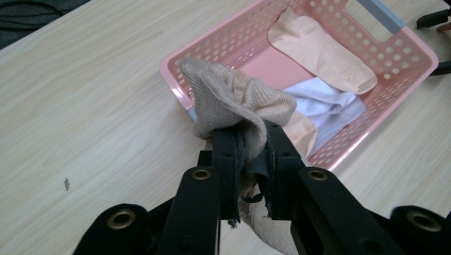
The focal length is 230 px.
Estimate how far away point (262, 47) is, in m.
0.37
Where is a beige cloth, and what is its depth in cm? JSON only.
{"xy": [298, 37], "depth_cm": 37.3}
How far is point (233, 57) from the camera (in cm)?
35.5
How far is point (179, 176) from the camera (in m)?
0.31
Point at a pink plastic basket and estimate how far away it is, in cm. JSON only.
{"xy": [401, 61], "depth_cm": 32.4}
